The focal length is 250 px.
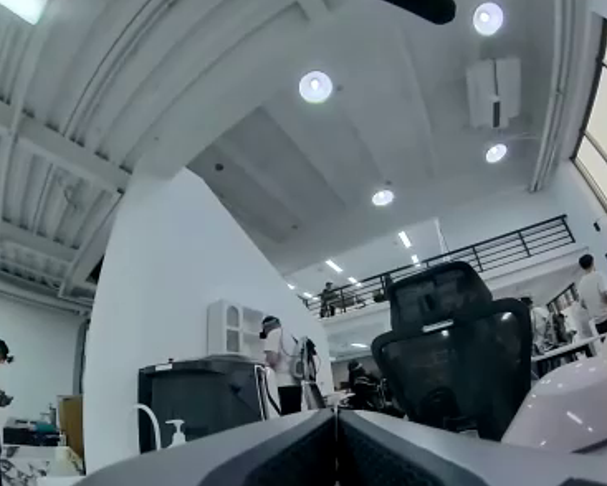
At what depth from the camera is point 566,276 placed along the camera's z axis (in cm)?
412.2

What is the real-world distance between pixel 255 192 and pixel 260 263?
2934 mm

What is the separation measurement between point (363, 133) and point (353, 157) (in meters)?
0.675

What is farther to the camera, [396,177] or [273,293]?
[396,177]

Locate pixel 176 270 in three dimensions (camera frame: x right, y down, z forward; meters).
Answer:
(-1.344, 0.253, 2.527)

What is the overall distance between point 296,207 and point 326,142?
2106 mm

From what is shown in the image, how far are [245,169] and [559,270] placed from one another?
775.9cm

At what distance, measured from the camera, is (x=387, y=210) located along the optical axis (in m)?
6.803

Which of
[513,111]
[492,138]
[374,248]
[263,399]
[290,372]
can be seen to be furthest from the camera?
[374,248]

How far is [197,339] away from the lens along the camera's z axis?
2.391 m

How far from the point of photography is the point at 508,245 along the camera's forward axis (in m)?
5.016

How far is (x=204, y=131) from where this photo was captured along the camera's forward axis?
5.101ft

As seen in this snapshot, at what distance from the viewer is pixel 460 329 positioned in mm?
615

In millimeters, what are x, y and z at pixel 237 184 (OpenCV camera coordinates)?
(-1637, -1470, 6249)

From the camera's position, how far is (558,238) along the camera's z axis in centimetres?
415.8

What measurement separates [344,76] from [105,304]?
494.6 cm

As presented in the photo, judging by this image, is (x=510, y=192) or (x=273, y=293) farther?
(x=510, y=192)

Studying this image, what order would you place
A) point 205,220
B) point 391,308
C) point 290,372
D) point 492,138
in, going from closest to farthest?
1. point 391,308
2. point 290,372
3. point 205,220
4. point 492,138

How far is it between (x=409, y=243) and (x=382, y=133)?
120.22 inches

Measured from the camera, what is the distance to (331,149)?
5674 millimetres

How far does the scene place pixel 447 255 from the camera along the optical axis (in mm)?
5939

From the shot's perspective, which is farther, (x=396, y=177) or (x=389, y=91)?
(x=396, y=177)

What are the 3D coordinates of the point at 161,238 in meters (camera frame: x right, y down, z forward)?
(-0.990, -0.053, 1.672)
